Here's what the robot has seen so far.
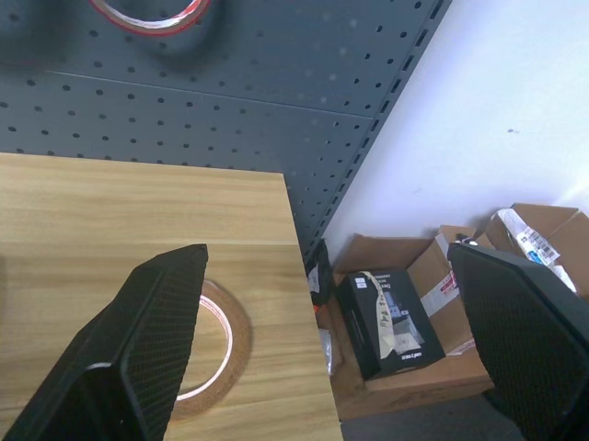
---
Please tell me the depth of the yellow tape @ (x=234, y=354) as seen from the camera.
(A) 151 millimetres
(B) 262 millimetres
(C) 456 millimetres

(B) 262 millimetres

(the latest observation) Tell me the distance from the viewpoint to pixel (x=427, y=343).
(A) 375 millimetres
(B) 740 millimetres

(B) 740 millimetres

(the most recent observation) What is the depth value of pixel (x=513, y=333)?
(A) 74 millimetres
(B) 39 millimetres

(A) 74 millimetres

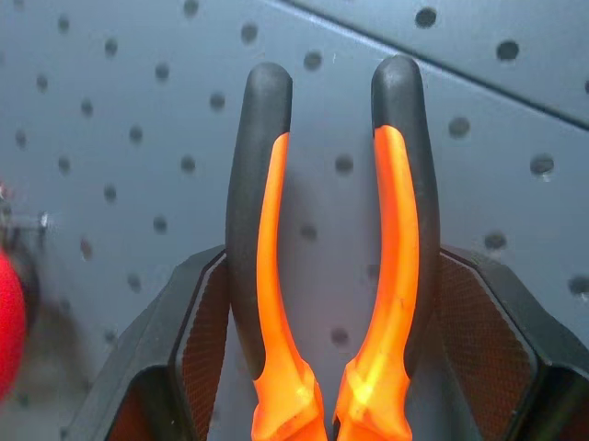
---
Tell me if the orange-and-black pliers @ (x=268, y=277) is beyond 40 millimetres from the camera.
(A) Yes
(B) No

(A) Yes

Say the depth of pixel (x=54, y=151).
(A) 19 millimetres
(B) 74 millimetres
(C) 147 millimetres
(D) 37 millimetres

(C) 147 millimetres

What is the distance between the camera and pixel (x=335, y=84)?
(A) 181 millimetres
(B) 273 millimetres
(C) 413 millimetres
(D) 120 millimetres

(D) 120 millimetres

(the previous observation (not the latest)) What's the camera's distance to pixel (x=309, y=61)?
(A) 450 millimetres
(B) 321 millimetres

(B) 321 millimetres

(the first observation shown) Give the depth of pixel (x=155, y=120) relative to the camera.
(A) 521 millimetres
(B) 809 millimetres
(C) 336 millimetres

(C) 336 millimetres

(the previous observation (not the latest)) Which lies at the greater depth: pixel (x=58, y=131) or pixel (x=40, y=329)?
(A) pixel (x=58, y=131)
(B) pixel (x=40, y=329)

(A) pixel (x=58, y=131)

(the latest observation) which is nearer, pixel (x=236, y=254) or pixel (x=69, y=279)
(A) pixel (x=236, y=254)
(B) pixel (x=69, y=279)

(A) pixel (x=236, y=254)

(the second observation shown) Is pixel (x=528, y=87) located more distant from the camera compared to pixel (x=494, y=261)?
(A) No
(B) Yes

(B) Yes

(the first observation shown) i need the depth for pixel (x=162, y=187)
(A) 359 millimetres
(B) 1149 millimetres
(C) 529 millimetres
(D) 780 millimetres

(A) 359 millimetres

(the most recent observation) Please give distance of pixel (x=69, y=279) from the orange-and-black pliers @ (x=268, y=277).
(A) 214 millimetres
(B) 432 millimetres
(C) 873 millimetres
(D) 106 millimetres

(D) 106 millimetres

